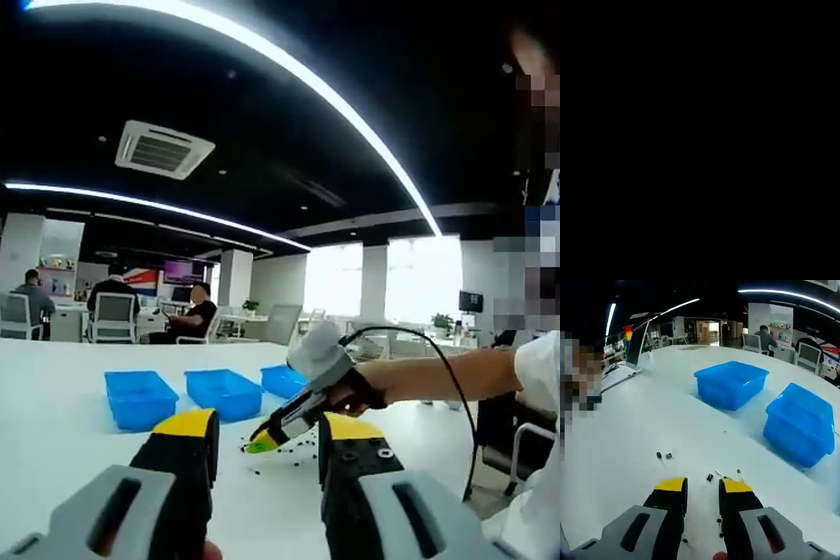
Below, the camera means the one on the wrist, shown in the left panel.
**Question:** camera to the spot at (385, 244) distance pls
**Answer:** 445.0 centimetres or so.

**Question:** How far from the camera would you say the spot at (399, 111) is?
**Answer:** 163.6 centimetres from the camera.

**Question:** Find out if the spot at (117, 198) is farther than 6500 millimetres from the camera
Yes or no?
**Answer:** no

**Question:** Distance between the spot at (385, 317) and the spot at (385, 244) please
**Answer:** My estimate is 137.6 centimetres.

